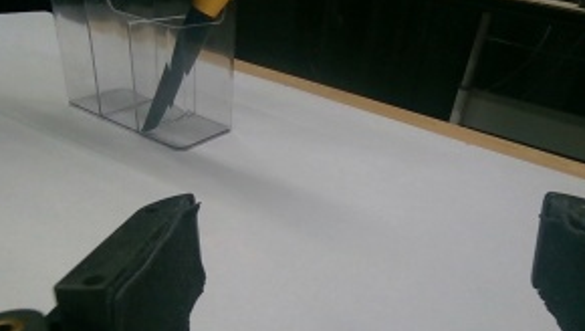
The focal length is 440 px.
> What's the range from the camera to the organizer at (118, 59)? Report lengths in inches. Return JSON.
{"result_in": 12}
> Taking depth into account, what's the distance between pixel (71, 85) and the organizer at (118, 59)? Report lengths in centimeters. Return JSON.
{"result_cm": 7}
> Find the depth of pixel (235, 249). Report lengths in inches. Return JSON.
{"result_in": 9}
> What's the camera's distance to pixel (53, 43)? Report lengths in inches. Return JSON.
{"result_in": 20}
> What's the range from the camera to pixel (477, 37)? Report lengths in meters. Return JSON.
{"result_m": 1.52}
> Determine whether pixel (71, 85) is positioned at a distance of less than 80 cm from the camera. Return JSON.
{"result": true}
